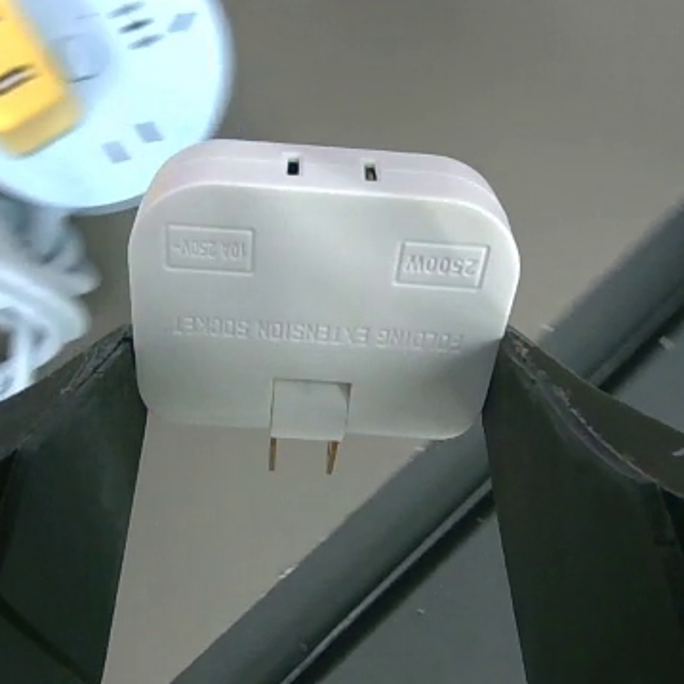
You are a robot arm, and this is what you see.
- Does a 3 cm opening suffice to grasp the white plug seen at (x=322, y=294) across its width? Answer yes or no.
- No
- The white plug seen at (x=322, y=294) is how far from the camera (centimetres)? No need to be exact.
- 12 cm
